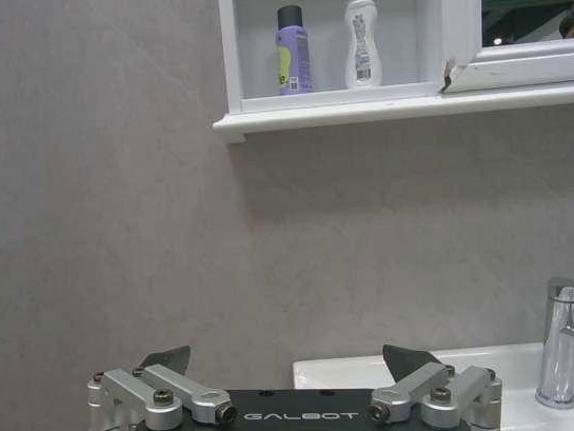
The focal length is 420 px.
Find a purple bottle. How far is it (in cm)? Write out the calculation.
Location: (291, 39)
Edges: (280, 51), (308, 48)
Apparent size = √((308 - 280)² + (51 - 48)²) = 28 px
Physical size ≈ 3.9 cm
Distance = focal length · physical size / apparent size = 420 · 3.9 / 28 = 58.5 cm
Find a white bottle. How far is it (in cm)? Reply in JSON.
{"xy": [363, 63], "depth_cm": 55.1}
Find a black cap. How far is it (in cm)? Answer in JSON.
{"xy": [289, 16], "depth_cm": 55.2}
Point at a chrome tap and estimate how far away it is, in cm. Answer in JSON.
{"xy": [565, 334], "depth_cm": 58.5}
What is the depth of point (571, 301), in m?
0.57
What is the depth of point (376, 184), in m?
0.65
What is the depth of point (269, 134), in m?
0.63
